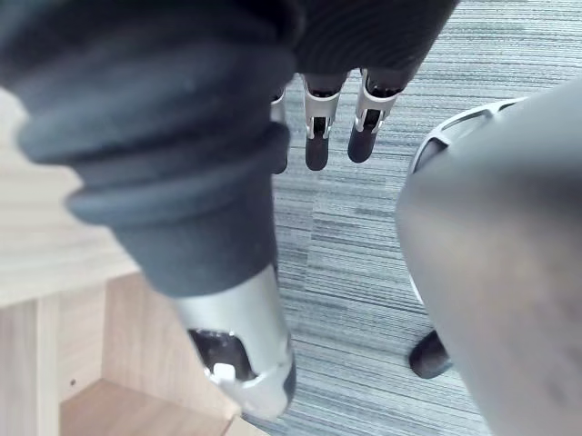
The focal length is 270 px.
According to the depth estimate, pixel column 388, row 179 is 57.5 centimeters from the camera.
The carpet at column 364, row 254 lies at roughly 59.6 centimeters from the camera.
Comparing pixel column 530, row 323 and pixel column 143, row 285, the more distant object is pixel column 143, row 285.
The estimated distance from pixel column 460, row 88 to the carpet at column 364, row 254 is 37.3 centimeters.
